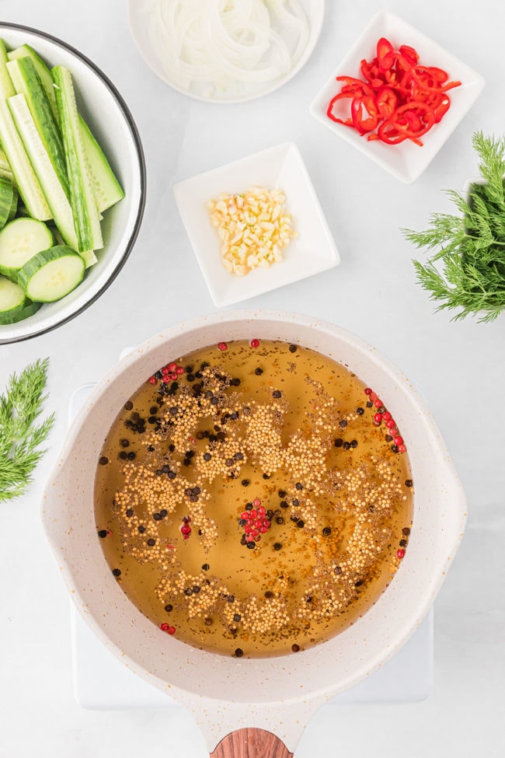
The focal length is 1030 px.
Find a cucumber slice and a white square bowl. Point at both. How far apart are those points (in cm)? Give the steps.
Cucumber slice: pixel (77, 165), depth ≈ 58.1 cm
White square bowl: pixel (430, 55), depth ≈ 61.5 cm
Difference in the image plane ≈ 21.7 cm
Depth difference = 61.5 − 58.1 = 3.4 cm
Straight-line distance = √(difference in the image plane² + depth difference²) = √(21.7² + 3.4²) = 22.0 cm
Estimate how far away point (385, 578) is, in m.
0.58
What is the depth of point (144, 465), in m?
0.59
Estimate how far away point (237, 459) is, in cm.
58.3
